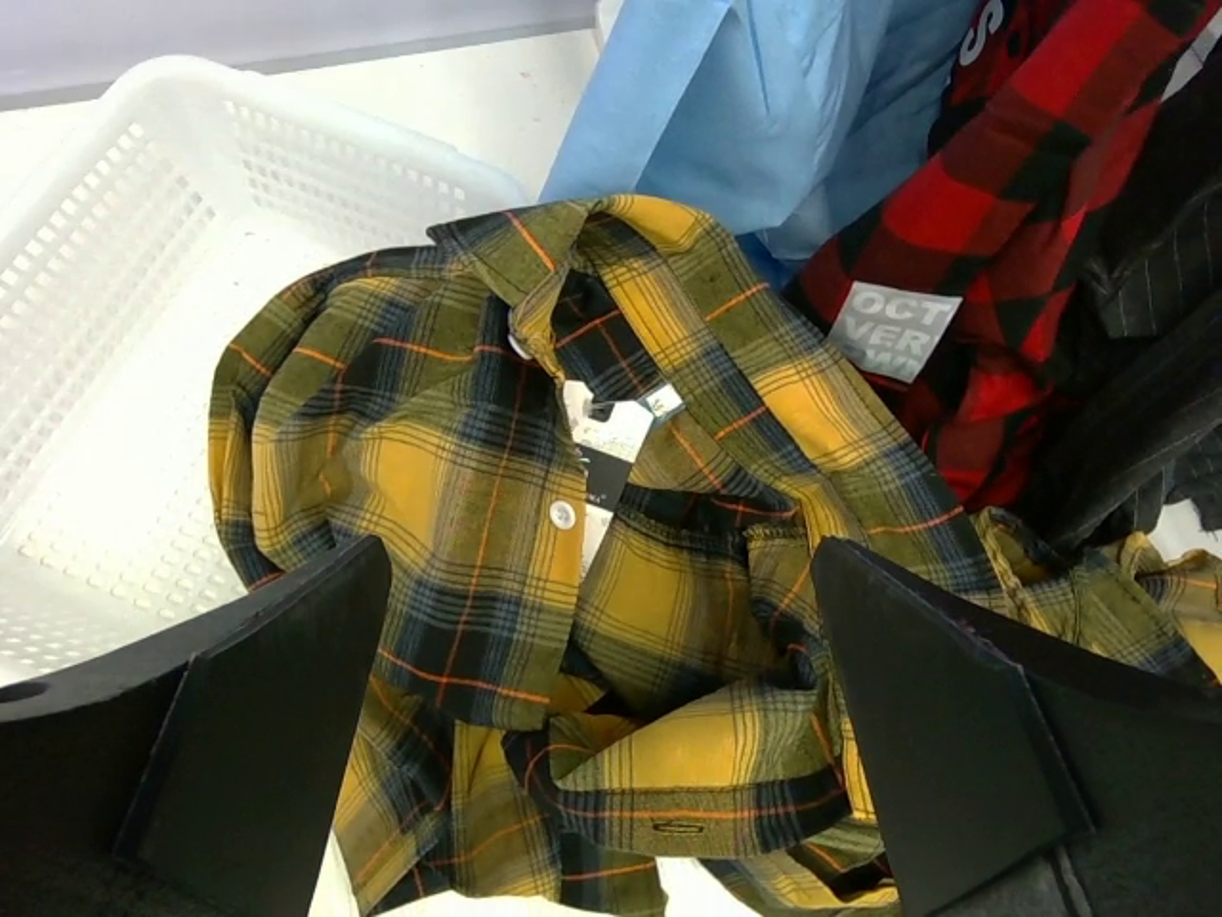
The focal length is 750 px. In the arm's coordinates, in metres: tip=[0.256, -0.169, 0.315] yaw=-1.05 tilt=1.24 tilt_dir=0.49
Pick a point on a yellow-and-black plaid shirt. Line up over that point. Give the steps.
Yellow-and-black plaid shirt: at (461, 480)
Spot straight below the gripper: (574, 673)
Error right in the picture: about -0.050 m
Error up in the picture: about 0.066 m
Picture right, in the arm's axes = (cos(yaw), sin(yaw)) = (cos(-1.05), sin(-1.05)) = (0.498, -0.867)
Picture up, in the arm's axes = (-sin(yaw), cos(yaw)) = (0.867, 0.498)
Move = error right * picture right + error up * picture up = -0.050 * (0.498, -0.867) + 0.066 * (0.867, 0.498) = (0.032, 0.076) m
New position = tip + move = (0.256, -0.169) + (0.032, 0.076) = (0.288, -0.093) m
Distance to move = sqrt(0.032^2 + 0.076^2) = 0.082 m
Lined up before the move (within 0.02 m)? 0.082 >= 0.02, so no
